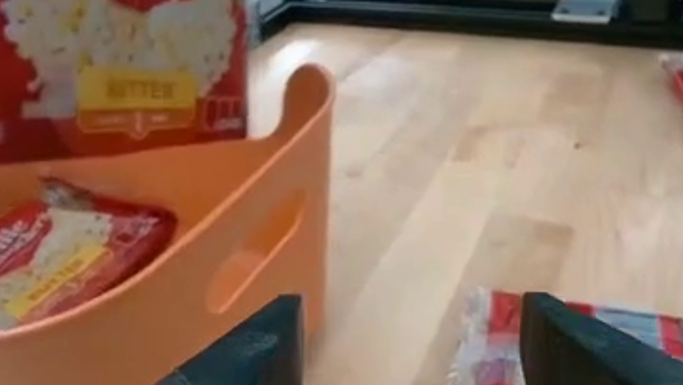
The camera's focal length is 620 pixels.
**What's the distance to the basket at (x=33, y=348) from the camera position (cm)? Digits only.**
15.2

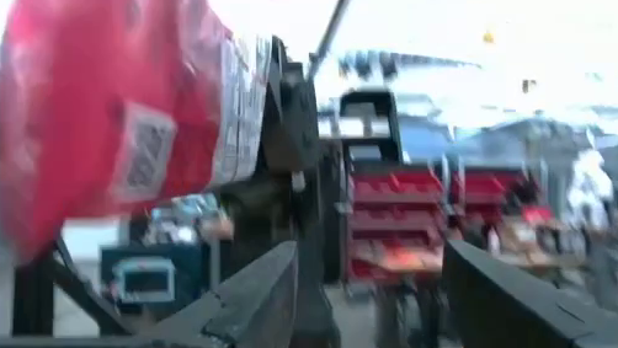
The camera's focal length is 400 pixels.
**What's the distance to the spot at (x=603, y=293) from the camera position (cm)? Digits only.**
316.5

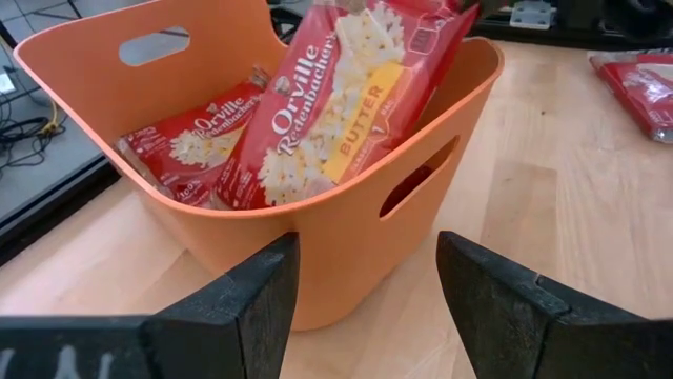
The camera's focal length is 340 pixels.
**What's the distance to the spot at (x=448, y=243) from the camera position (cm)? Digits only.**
9.8

